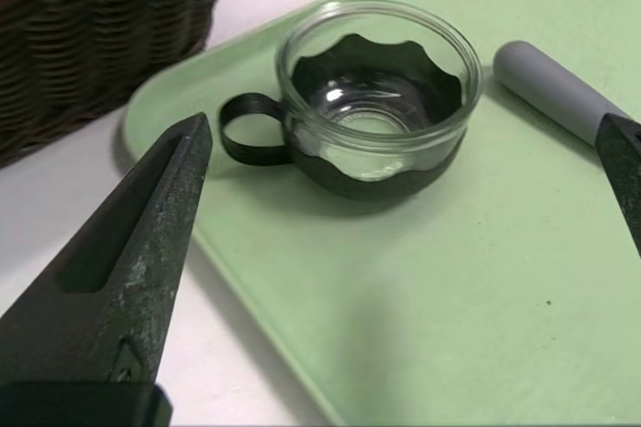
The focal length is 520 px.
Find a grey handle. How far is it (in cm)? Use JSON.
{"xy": [532, 75], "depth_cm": 24.0}
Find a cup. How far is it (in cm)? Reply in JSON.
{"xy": [377, 65], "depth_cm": 22.7}
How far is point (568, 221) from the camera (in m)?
0.218
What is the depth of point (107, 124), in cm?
23.5
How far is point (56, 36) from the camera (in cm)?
17.5
